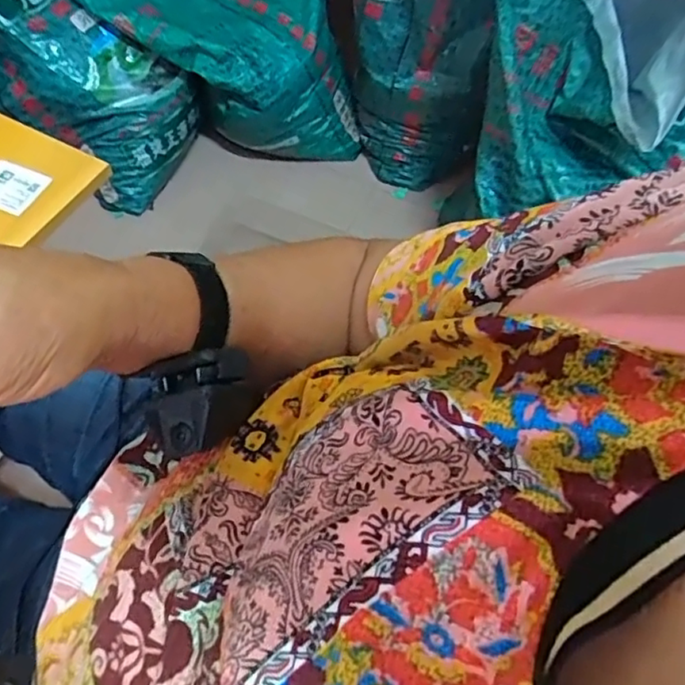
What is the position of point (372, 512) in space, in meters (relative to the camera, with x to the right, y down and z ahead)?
(0.009, 0.056, 0.212)

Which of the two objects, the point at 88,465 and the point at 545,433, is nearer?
the point at 545,433

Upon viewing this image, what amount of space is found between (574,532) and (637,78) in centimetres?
81.2

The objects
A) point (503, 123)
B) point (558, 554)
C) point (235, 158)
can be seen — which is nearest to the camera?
point (558, 554)

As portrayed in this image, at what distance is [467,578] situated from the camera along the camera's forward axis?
0.653ft

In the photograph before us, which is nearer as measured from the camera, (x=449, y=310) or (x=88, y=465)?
(x=449, y=310)

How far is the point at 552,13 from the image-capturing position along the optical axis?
30.78 inches

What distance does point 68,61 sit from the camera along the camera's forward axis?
0.960 m

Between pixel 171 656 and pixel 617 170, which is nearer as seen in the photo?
pixel 171 656

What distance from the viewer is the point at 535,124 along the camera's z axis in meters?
0.878

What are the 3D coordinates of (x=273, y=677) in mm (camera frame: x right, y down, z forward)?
(-23, 106, 205)

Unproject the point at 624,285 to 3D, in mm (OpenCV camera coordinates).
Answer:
(94, -20, 213)

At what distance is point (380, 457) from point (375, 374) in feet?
0.180

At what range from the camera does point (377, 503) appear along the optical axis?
216mm

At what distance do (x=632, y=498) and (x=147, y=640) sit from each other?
199 mm

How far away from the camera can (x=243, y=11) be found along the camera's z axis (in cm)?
103.8

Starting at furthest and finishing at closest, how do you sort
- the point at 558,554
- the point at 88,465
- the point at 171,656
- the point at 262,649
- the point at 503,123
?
the point at 503,123, the point at 88,465, the point at 171,656, the point at 262,649, the point at 558,554

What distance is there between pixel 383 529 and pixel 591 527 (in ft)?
0.205

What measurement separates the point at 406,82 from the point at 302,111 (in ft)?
0.652

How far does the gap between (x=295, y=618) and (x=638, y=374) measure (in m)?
0.137

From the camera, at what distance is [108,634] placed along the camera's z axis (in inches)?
10.81

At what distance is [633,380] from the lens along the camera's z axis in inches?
8.00

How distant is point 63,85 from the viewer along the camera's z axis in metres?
0.958
